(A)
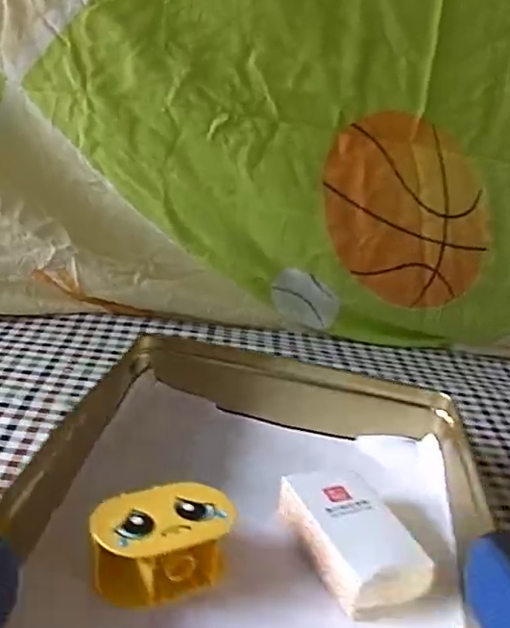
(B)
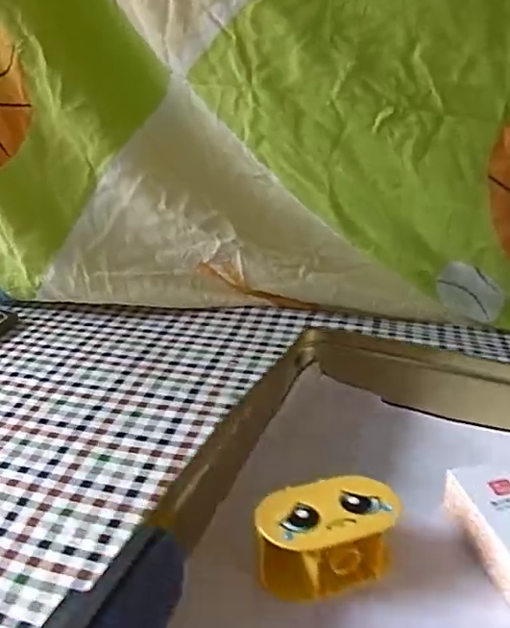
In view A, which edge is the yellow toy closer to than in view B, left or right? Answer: Left.
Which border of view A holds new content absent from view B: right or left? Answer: Right.
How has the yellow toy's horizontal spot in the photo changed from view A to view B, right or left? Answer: Right.
